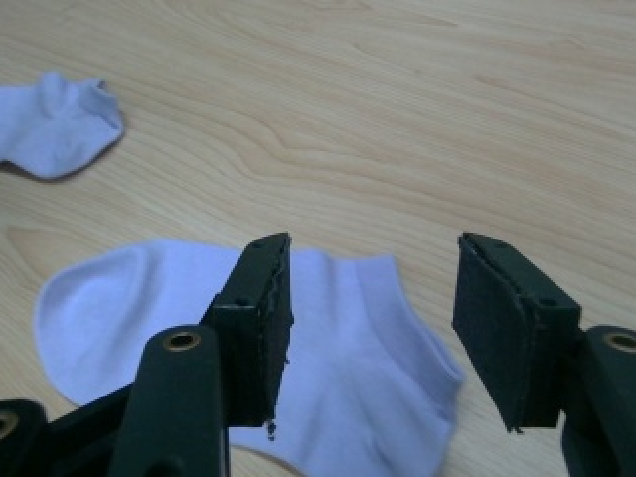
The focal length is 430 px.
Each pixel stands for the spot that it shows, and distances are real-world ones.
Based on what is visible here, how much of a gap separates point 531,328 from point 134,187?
0.753 ft

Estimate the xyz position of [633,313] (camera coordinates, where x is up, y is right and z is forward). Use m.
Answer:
(-0.029, 0.123, 0.162)

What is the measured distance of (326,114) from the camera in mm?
262

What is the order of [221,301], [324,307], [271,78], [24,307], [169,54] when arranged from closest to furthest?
[221,301]
[324,307]
[24,307]
[271,78]
[169,54]

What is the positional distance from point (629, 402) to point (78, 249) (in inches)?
9.30

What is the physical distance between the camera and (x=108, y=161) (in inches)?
10.38

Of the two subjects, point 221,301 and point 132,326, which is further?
point 132,326

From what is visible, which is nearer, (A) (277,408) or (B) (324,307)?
(A) (277,408)

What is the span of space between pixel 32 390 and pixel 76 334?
0.086ft

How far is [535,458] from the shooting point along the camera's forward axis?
0.456 feet

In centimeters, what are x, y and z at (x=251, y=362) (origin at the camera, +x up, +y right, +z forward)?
(-2.1, -1.1, 7.3)

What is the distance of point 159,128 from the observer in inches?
10.89

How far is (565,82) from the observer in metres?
0.249

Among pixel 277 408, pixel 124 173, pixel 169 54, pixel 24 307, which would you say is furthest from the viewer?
pixel 169 54

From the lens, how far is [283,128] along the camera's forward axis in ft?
0.852

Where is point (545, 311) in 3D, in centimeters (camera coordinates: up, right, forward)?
(-1.2, 3.6, 6.7)

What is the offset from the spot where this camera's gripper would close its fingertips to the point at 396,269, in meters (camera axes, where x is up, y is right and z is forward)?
(-0.007, 0.021, 0.077)

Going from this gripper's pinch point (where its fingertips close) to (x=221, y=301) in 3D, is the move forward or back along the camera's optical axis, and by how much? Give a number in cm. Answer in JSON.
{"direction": "back", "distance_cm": 3.8}

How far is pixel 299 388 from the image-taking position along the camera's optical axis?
0.538 feet

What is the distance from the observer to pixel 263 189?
0.231 m

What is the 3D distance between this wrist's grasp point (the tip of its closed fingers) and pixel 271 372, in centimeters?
4.5

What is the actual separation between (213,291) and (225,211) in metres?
0.049

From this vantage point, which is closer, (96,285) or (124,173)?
(96,285)

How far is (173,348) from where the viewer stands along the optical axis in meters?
0.068

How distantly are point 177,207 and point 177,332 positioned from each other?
17.2cm

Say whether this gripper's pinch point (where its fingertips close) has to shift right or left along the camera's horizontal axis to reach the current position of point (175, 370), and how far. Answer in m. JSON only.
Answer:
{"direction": "left", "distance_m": 0.034}

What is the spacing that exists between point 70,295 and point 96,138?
0.372 ft
